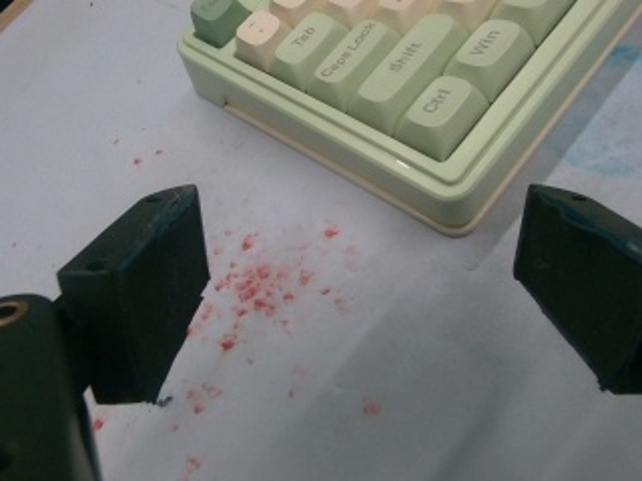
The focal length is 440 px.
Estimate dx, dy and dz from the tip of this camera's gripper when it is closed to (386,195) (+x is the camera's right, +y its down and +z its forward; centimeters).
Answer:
(1.2, -1.0, 3.5)

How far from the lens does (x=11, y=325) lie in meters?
0.07

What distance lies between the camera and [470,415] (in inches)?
4.28

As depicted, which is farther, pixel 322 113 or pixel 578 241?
pixel 322 113

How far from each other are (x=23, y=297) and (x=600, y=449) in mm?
122

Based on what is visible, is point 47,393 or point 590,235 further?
point 590,235

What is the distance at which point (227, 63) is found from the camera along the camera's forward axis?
0.16 metres

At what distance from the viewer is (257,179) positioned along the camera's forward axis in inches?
6.77

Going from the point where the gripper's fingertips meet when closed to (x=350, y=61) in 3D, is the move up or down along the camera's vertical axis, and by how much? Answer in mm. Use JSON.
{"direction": "up", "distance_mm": 52}

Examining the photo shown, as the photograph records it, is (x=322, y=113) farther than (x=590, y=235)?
Yes

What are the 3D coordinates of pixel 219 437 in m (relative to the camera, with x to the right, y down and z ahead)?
(-0.030, 0.059, 0.131)

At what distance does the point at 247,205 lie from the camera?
168 millimetres

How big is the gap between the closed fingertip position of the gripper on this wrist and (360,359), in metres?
0.04

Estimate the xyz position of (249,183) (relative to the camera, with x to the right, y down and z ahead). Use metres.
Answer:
(-0.028, -0.022, 0.172)

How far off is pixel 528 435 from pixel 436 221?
62mm

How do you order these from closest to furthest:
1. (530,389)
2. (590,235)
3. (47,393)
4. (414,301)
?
(47,393), (590,235), (530,389), (414,301)

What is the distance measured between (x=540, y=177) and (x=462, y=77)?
0.04 meters

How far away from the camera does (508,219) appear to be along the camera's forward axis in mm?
127

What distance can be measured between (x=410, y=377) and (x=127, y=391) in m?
0.07

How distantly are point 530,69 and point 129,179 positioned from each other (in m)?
0.17

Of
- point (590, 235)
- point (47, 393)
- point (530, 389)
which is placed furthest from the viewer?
point (530, 389)

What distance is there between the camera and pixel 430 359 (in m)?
0.12

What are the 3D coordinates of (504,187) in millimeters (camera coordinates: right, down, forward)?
(56, -16, 130)

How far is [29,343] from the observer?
65mm

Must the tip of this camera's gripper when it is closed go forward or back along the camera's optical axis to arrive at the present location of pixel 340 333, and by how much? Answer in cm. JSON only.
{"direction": "forward", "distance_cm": 2.4}

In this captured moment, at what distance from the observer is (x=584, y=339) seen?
8.1 cm
